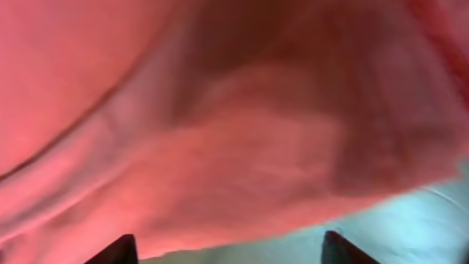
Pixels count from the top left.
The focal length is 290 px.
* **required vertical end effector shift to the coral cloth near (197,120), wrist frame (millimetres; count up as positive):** 28
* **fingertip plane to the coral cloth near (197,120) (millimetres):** 55
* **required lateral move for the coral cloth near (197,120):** left
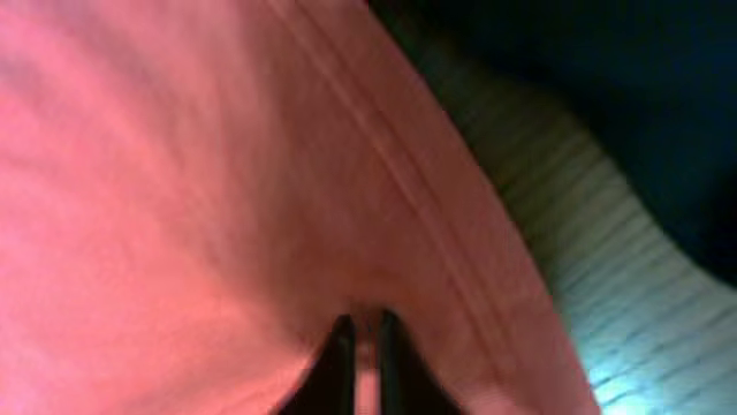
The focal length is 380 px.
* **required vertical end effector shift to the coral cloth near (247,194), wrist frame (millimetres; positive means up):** 31
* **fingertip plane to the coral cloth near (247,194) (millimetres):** 23
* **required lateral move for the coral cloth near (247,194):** left
